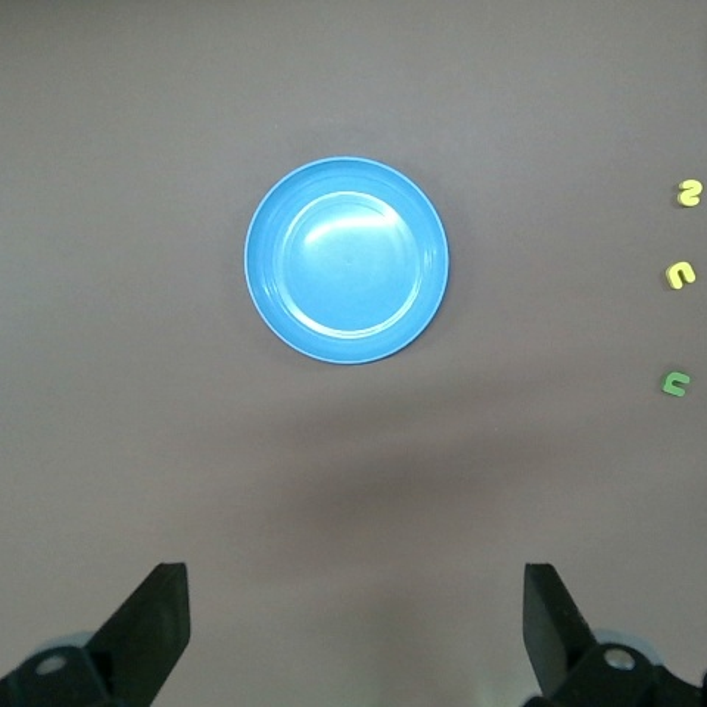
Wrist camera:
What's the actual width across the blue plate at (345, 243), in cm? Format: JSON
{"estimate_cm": 19.7}
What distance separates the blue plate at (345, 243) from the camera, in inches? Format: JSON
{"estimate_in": 22.2}
